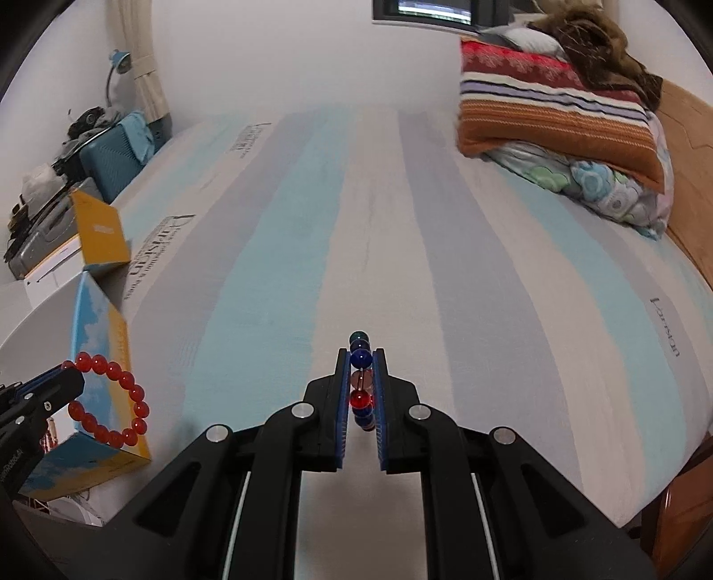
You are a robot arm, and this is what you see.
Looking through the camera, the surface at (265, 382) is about 27.2 centimetres away.
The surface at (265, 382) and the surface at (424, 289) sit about 23.0 centimetres from each other.
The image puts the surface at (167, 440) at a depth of 21.3 centimetres.
